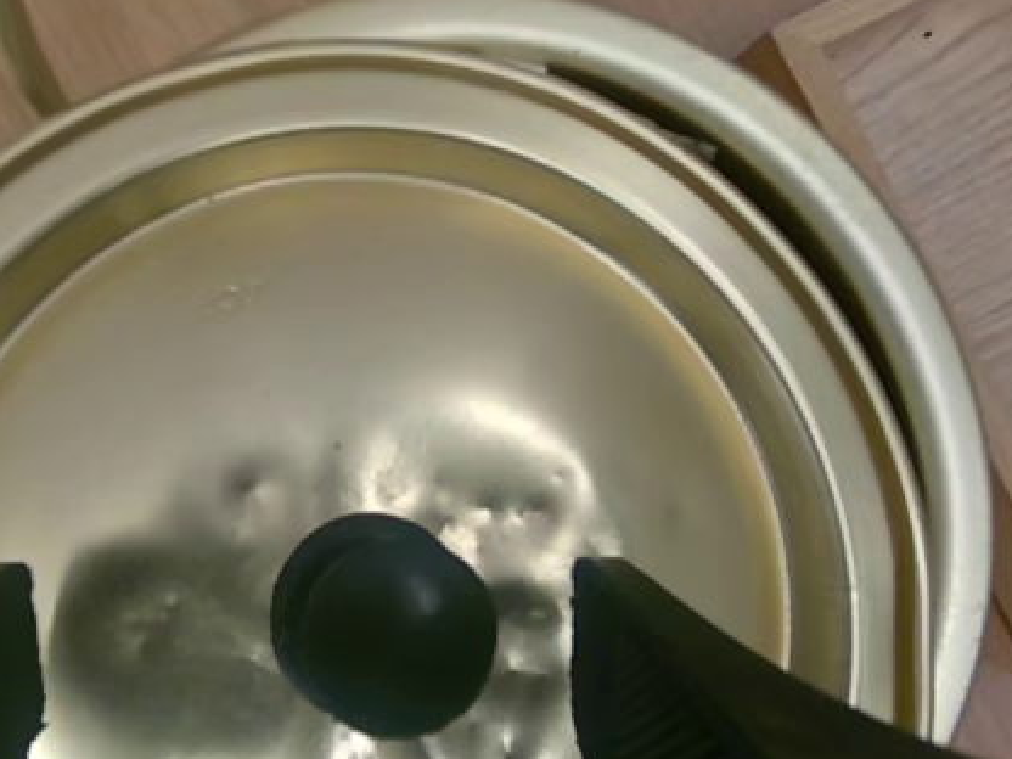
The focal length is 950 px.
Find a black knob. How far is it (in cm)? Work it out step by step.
Pixel: (383, 619)
Edges: (287, 561), (479, 690)
Size in the image = sqrt((479 - 287)**2 + (690 - 561)**2) = 231 px
Physical size ~ 3.0 cm
Distance = focal length * physical size / size in the image = 950 * 3.0 / 231 = 12.3 cm
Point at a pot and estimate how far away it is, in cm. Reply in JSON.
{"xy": [480, 266], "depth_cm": 15.0}
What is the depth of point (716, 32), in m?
0.23
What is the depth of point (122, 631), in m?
0.14
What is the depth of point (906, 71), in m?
0.22
